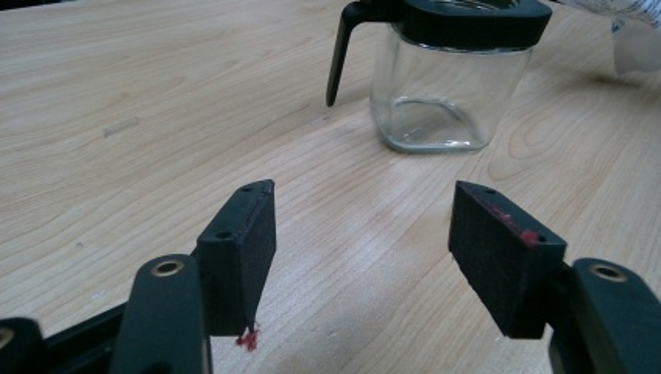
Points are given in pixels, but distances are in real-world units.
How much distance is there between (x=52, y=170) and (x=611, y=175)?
0.323 metres

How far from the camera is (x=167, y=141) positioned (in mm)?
205

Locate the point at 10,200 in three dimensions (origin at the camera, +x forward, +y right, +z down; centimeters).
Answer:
(16.5, -15.8, 0.6)

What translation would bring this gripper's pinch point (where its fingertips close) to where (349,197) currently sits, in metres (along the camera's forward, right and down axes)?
(0.066, 0.001, -0.002)

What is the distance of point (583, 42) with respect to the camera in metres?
0.370

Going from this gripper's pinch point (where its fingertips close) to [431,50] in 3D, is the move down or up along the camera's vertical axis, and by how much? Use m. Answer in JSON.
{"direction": "up", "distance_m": 0.074}

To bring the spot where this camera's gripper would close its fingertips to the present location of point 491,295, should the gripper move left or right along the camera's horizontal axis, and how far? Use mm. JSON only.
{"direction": "right", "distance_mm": 28}

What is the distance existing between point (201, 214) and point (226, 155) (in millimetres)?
46

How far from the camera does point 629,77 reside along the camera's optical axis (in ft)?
1.015

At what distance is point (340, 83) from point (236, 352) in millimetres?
210

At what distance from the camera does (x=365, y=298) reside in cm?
13.9

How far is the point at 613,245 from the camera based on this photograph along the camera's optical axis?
0.543 ft

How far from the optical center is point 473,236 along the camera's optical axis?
0.088 metres

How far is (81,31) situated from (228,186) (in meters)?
0.267

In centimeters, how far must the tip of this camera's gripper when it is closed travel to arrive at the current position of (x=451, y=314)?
6.3

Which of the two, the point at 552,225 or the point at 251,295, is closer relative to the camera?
the point at 251,295

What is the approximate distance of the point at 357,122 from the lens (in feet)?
0.758

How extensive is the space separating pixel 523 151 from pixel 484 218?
16.3cm

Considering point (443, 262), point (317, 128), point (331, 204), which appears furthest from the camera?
point (317, 128)

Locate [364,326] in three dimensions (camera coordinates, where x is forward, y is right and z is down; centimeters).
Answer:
(13.0, 1.3, 5.4)

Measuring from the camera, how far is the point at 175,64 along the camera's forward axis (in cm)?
27.9

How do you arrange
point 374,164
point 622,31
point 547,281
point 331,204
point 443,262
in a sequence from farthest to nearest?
point 622,31 > point 374,164 > point 331,204 > point 443,262 > point 547,281

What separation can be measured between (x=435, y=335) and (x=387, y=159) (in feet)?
0.345

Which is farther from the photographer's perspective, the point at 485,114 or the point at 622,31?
the point at 622,31

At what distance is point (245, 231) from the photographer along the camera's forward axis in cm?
7.3

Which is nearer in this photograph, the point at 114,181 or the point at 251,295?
the point at 251,295

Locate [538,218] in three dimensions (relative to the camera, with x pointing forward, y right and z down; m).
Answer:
(0.176, 0.109, 0.016)
